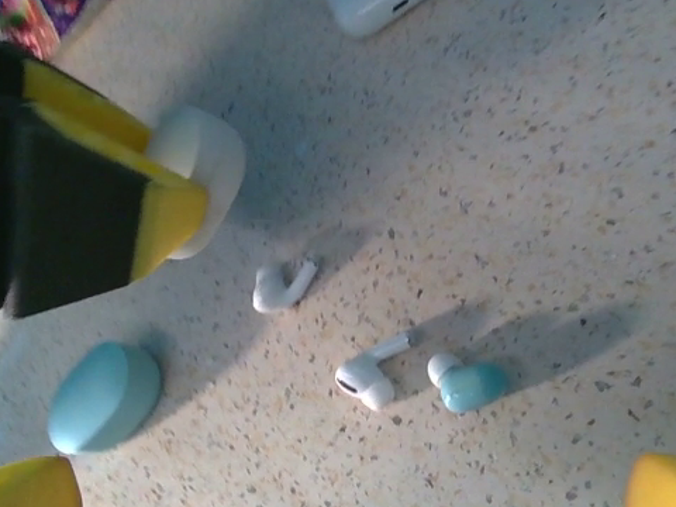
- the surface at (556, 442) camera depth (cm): 17.0
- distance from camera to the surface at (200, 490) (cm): 23.4
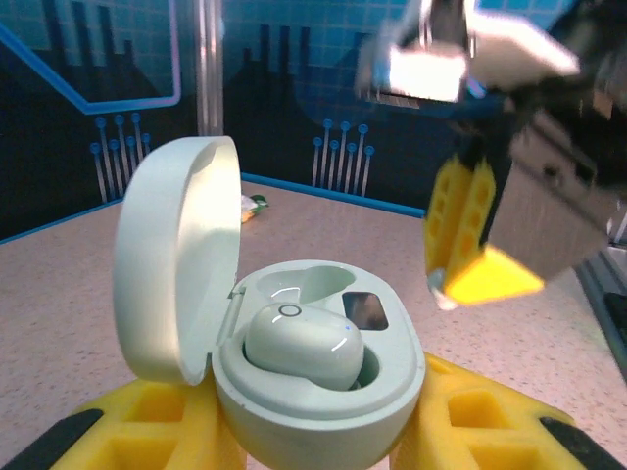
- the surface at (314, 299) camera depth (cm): 9.9
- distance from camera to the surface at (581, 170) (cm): 15.6
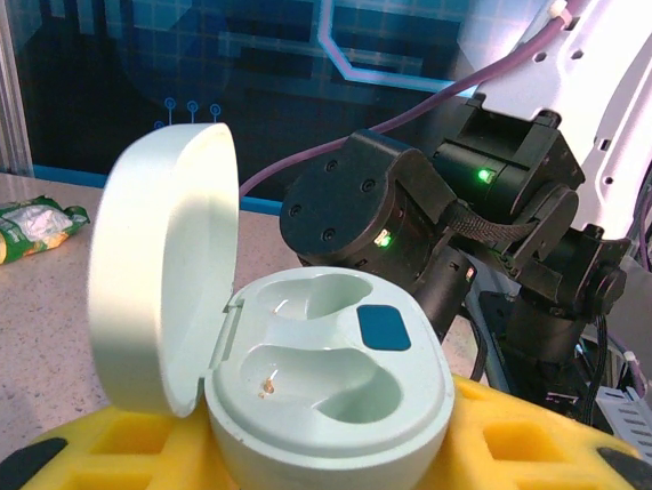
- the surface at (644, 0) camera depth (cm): 23.8
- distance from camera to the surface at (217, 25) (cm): 63.0
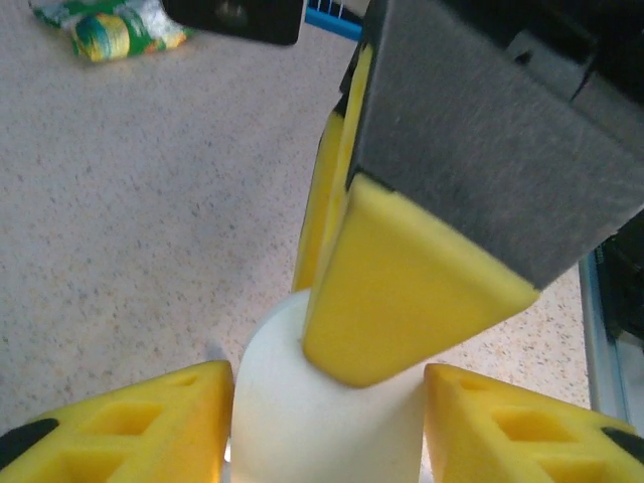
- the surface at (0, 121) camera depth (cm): 33.3
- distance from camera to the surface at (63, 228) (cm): 27.9
